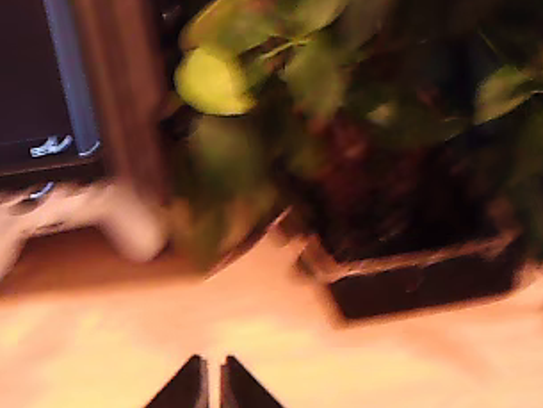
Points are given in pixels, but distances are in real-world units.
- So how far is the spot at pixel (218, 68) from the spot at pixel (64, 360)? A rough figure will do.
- Just about 0.22 m.
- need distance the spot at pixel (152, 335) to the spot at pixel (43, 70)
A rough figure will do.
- My estimate is 0.19 m.
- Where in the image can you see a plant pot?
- (421, 268)
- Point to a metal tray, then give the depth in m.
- I can't answer that: there isn't a metal tray in the photo.
